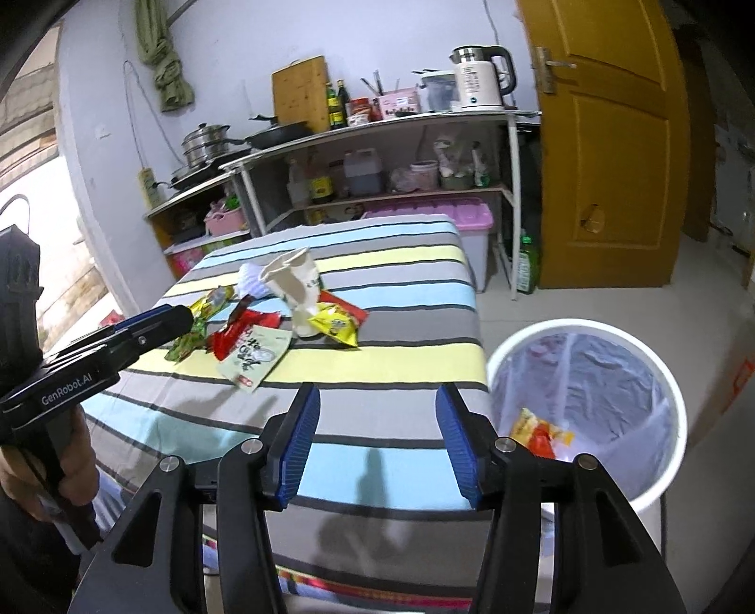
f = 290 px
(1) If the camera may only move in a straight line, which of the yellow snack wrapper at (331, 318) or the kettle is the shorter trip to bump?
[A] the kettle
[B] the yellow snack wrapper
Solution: [B]
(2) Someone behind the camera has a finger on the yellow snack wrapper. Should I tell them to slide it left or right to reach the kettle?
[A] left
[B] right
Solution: [B]
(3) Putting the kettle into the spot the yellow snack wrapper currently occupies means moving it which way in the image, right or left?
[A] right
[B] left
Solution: [B]
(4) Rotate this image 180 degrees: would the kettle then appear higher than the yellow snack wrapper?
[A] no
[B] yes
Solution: [A]
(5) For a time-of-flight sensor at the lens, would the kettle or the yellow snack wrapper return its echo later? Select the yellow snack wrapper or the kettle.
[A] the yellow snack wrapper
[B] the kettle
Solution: [B]
